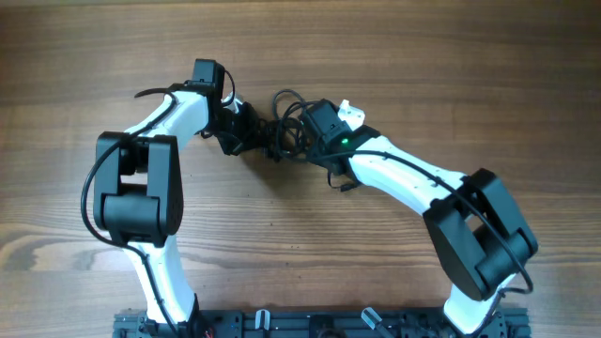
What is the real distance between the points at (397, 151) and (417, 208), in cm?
8.9
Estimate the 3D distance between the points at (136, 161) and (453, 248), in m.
0.396
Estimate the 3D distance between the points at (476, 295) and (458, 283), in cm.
2.8
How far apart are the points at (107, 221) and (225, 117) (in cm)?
34.6
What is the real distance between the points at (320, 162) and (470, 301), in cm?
36.8
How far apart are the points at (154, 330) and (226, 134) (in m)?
0.367
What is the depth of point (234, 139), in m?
0.851
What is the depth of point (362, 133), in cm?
64.9
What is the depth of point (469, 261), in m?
0.459
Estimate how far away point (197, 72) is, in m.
0.782
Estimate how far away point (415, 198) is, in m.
0.515
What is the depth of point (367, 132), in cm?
64.4
